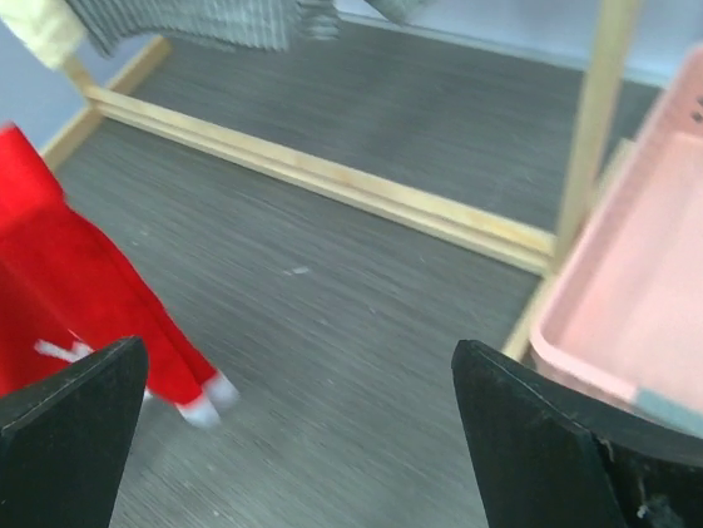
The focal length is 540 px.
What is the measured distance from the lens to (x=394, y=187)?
0.474 metres

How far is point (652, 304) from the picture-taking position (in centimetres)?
41.4

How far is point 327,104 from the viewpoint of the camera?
616 millimetres

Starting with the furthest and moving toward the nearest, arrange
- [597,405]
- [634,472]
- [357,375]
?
[357,375]
[597,405]
[634,472]

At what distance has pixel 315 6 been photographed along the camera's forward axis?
34.9cm

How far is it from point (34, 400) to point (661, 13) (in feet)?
1.943

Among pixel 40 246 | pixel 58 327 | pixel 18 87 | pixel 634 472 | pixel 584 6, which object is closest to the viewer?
pixel 634 472

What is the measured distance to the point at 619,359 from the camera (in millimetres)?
397

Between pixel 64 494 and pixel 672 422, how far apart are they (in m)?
0.300

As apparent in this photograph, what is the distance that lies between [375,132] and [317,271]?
17.4 centimetres

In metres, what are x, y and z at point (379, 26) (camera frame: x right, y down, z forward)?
(0.032, -0.288, 0.673)

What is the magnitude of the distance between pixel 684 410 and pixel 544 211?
8.75 inches

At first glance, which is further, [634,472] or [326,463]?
[326,463]

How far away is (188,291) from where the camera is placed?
0.509m

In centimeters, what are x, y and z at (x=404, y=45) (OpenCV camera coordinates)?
(5.9, -25.3, 64.5)

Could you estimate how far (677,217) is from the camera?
44.9 centimetres

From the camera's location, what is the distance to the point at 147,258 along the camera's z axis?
543 millimetres

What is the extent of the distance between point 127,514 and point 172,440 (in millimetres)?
64

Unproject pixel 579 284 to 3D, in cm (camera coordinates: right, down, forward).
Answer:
(15.9, 1.5, 39.4)

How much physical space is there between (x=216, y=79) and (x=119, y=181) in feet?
0.600

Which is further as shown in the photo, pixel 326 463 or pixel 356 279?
pixel 356 279

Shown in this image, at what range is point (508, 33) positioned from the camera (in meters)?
0.611

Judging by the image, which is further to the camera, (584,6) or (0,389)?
(584,6)
